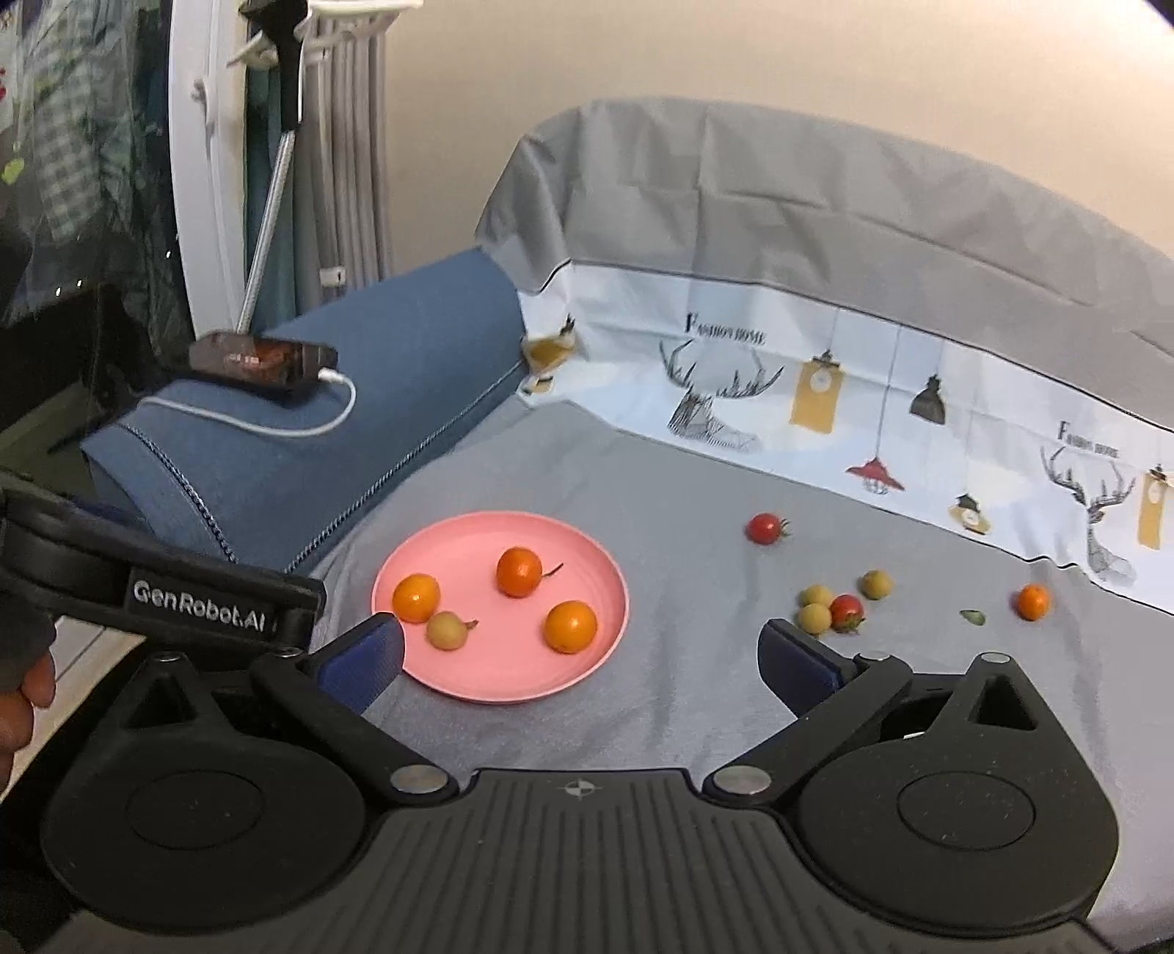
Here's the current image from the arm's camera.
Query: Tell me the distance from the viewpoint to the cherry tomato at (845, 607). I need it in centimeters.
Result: 43.0 centimeters
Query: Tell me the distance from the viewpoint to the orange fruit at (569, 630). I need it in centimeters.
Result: 38.9 centimeters
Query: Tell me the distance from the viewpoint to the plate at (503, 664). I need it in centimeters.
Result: 38.7 centimeters
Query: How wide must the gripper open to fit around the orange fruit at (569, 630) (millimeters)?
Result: 37 millimeters
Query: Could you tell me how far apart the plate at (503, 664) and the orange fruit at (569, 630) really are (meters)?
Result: 0.055 meters
